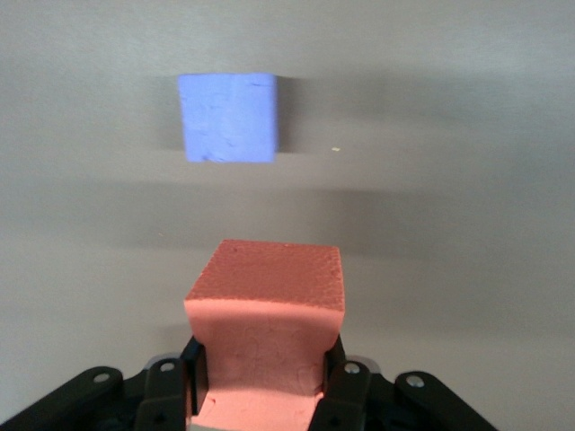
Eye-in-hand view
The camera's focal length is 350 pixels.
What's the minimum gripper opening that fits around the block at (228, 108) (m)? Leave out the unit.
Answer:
0.062
